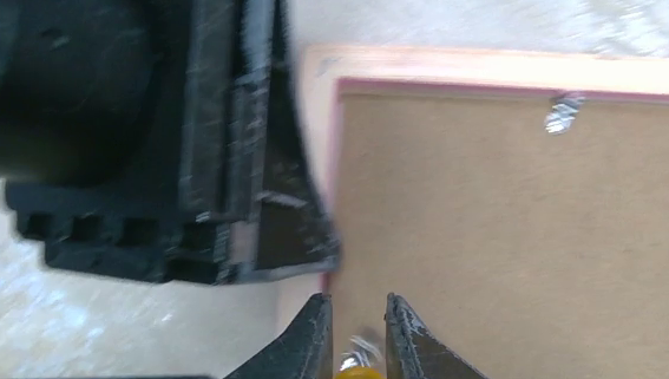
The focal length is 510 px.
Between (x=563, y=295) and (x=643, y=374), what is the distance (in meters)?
0.043

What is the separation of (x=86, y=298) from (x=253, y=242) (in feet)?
0.473

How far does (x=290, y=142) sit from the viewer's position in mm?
168

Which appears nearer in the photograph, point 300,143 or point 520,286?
point 300,143

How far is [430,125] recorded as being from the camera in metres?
0.216

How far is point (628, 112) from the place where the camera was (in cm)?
20.6

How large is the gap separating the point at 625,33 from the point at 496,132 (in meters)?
0.078

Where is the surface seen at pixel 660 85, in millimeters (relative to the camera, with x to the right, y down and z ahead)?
(131, -42, 199)

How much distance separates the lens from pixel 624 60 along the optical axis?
0.202 metres

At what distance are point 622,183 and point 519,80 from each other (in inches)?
2.34

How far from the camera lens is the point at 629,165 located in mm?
202

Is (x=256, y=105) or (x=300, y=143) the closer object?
(x=256, y=105)

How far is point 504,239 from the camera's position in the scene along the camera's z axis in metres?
0.203

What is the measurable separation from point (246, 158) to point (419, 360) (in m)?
0.063

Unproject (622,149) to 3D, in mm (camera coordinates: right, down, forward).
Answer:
(119, -17, 204)

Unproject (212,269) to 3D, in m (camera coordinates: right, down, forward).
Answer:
(-0.029, 0.020, 0.126)

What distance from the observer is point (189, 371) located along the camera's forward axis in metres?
0.220

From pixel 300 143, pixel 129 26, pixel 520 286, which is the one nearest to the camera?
pixel 129 26

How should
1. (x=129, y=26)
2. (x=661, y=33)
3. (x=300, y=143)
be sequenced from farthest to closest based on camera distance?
(x=661, y=33), (x=300, y=143), (x=129, y=26)

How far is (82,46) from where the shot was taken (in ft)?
0.331

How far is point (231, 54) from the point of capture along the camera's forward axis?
122mm

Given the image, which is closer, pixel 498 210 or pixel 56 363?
pixel 498 210
